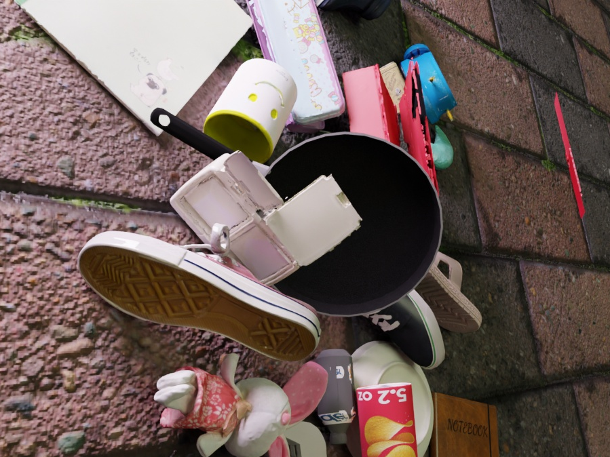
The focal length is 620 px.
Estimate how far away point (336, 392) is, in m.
0.727
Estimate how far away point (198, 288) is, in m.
0.580
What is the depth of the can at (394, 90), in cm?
103.6
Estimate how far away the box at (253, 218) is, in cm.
63.0
